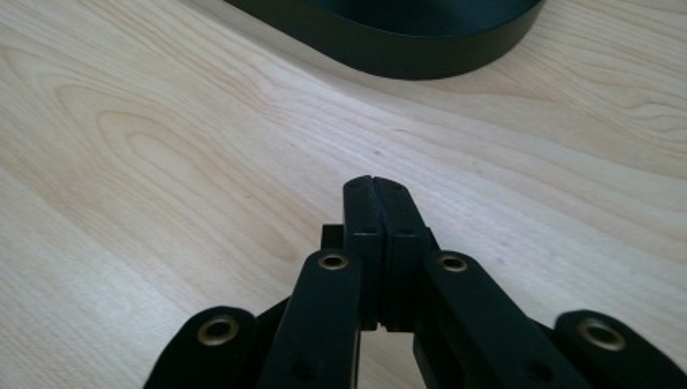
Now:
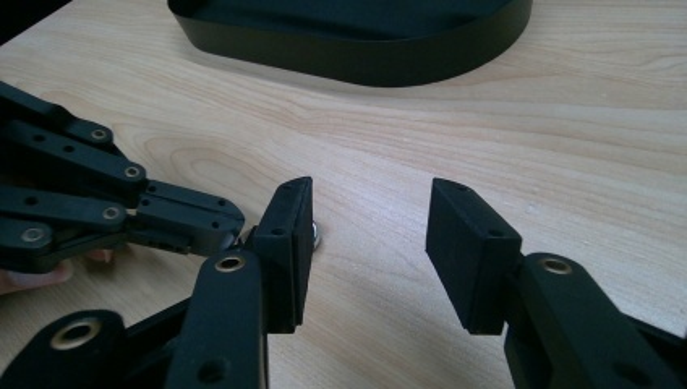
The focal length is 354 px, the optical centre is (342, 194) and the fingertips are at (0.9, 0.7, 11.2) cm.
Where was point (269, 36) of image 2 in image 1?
out of view
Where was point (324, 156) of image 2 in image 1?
[295, 159]
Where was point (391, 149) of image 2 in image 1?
[370, 165]
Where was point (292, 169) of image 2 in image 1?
[256, 169]
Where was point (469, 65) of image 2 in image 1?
[465, 68]
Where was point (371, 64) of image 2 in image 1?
[360, 48]
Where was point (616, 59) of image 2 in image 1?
[610, 94]
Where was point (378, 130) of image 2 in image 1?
[357, 134]
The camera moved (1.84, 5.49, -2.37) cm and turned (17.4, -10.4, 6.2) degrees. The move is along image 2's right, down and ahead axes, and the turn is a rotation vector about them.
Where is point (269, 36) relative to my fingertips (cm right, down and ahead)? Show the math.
Same point in image 1: out of view, so can't triangulate
Depth ≈ 22.8 cm
Right of the camera = (x - centre x) * depth / focal length = (269 - 342) * 22.8 / 354 = -4.7 cm
Down from the camera = (y - centre y) * depth / focal length = (36 - 194) * 22.8 / 354 = -10.2 cm
Offset = (right, down, depth) - fingertips = (-4.7, -10.2, 22.8) - (0.9, 0.7, 11.2) = (-5.6, -10.9, 11.6) cm
If I closed now, would that point be between the fingertips? no
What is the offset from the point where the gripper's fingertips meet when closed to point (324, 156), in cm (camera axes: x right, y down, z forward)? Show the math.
Same point in image 1: (295, 159)
Lens distortion: small
Corrected for the turn = (295, 159) rotated by (-17.4, 10.4, -6.2) degrees = (362, 269)
Disparity in y = 269 - 156 = 113 px
Pixels from centre = 269 - 194 = 75 px
Depth = (focal length * move down - pixels from centre * move ahead) / disparity = (354 * 5.49 - 75 * (-2.37)) / 113 = (1943.46 - (-177.75)) / 113 = 2121.21 / 113 = 18.8 cm
Right of the camera = (x - centre x) * depth / focal length = (324 - 342) * 18.8 / 354 = -1.0 cm
Down from the camera = (y - centre y) * depth / focal length = (156 - 194) * 18.8 / 354 = -2.0 cm
Offset = (right, down, depth) - fingertips = (-1.0, -2.0, 18.8) - (0.9, 0.7, 11.2) = (-1.9, -2.7, 7.6) cm
If I closed now, would that point be between the fingertips? no
